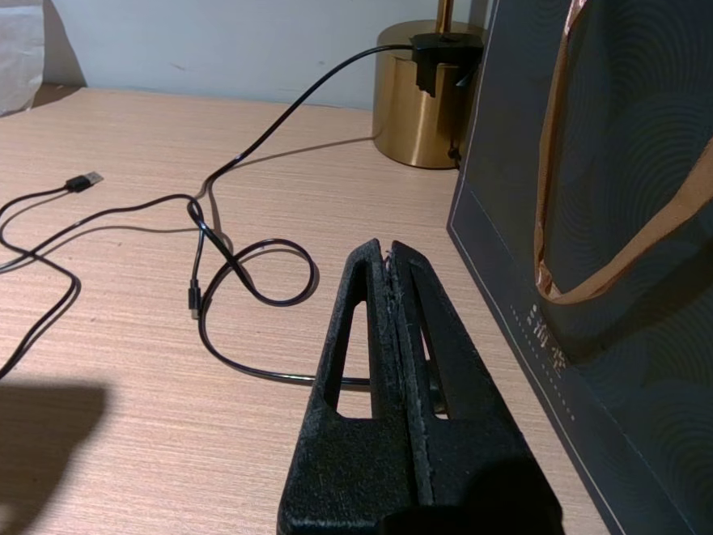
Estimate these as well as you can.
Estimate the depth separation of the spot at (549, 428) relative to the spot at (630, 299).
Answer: 8.4 cm farther.
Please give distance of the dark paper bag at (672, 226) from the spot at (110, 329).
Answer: ~34.0 cm
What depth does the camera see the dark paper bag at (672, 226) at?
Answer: Estimated at 17.0 cm.
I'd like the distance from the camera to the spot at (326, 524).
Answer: 6.5 cm from the camera.
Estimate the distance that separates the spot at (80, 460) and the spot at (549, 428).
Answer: About 28.0 cm.
